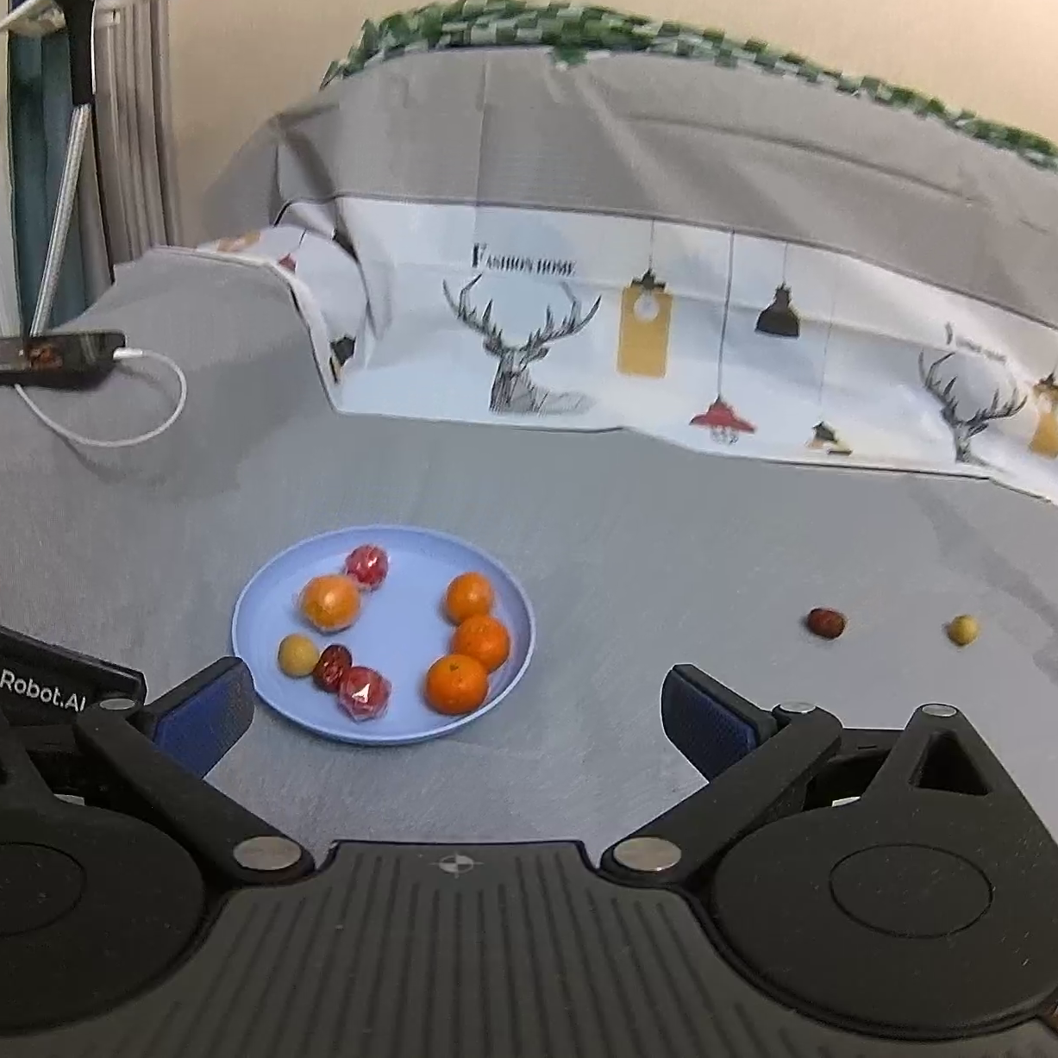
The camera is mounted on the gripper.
(1) For the orange fruit near 457,682, is its width over 0.06 m?
Solution: no
(2) Measure how far the small yellow round fruit near 299,654 and the orange fruit near 457,682 are from each other. Answer in metres. Leave out the unit.
Solution: 0.103
(3) What's the distance to the small yellow round fruit near 299,654 from the camera position? Answer in metres. Leave out the unit.
Solution: 0.397
